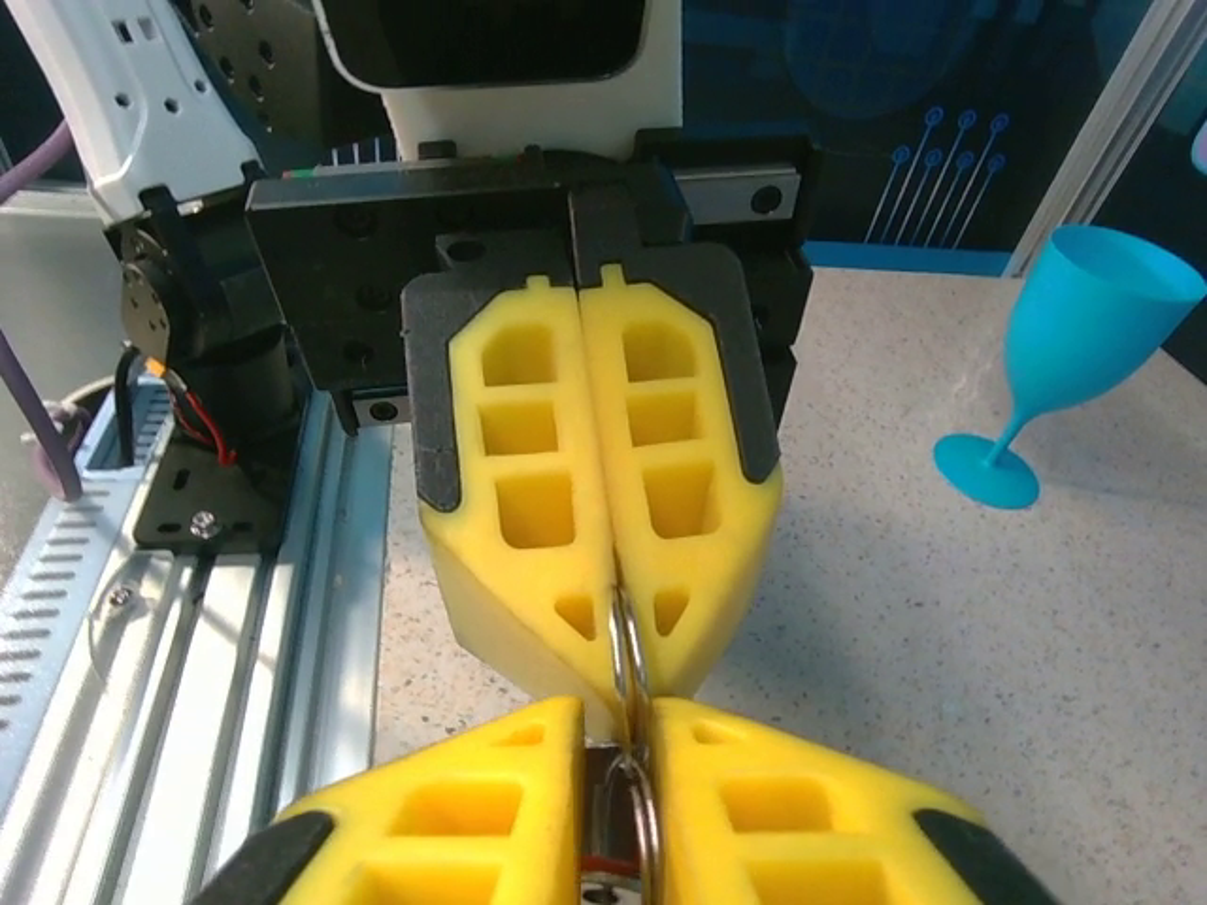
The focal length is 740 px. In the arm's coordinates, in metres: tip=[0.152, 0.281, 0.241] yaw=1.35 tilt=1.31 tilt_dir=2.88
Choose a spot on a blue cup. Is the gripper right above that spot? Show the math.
Blue cup: at (1104, 296)
Going straight down, the gripper lands at: (617, 734)
Offset right in the picture ≈ 0.271 m
Offset up in the picture ≈ 0.299 m
Picture right, in the arm's axes = (cos(yaw), sin(yaw)) = (cos(1.35), sin(1.35)) = (0.219, 0.976)
Picture up, in the arm's axes = (-sin(yaw), cos(yaw)) = (-0.976, 0.219)
Move = offset right * picture right + offset up * picture up = 0.271 * (0.219, 0.976) + 0.299 * (-0.976, 0.219) = (-0.232, 0.330) m
Goal = tip + move = (0.152, 0.281) + (-0.232, 0.330) = (-0.080, 0.611) m
Length of the move = sqrt((-0.232)^2 + 0.330^2) = 0.403 m
Lined up (within 0.02 m)? 0.403 >= 0.02, so no
